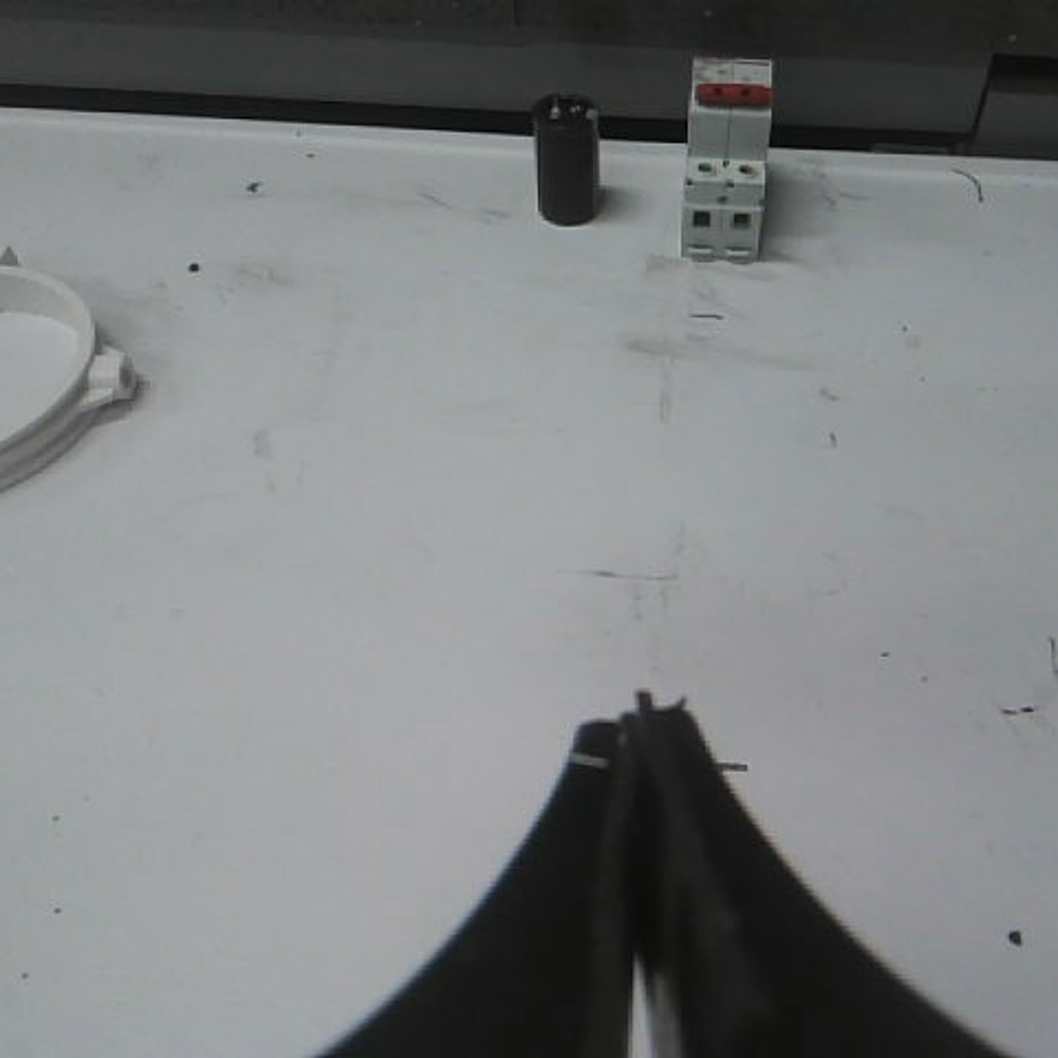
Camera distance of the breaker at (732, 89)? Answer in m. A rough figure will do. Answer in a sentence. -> From where the picture was taken, the breaker at (732, 89) is about 0.47 metres away.
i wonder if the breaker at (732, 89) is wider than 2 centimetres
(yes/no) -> Yes.
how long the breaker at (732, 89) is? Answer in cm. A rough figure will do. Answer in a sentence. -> The actual length of the breaker at (732, 89) is close to 8 centimetres.
